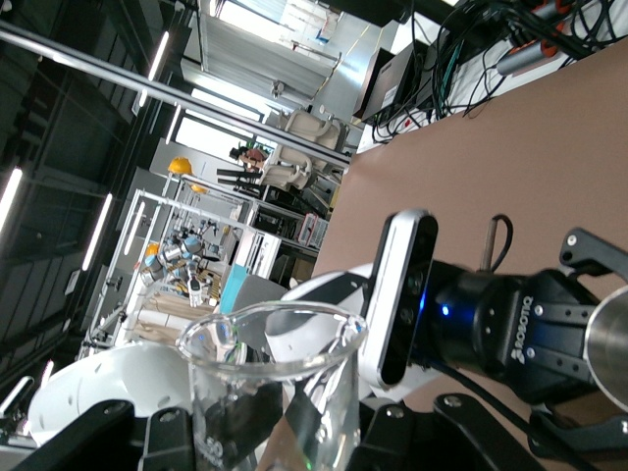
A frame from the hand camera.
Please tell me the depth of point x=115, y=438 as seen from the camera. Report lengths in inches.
3.8 inches.
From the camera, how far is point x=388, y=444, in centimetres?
9.9 centimetres.
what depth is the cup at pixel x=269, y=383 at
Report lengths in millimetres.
92 millimetres.
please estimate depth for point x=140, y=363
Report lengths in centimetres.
43.2 centimetres.
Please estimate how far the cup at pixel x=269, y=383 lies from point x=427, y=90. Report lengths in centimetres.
91.0 centimetres.
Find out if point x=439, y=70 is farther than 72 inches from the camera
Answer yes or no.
No.
